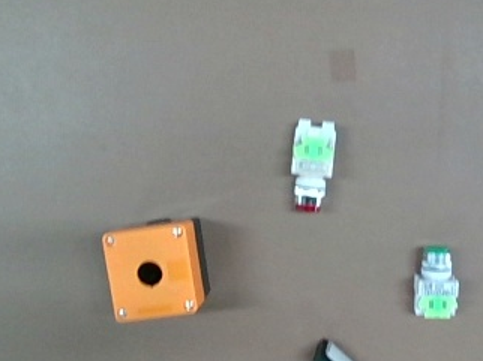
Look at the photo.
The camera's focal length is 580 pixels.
Prompt: Tell me the width of the orange box at [156, 262] in the real world. Measure in cm. Roughly is fine.
Response: Approximately 8 cm.

Prompt: From where this photo was taken, how far away is the orange box at [156, 262]? Measure in cm. Roughly is fine.
Response: Approximately 49 cm.

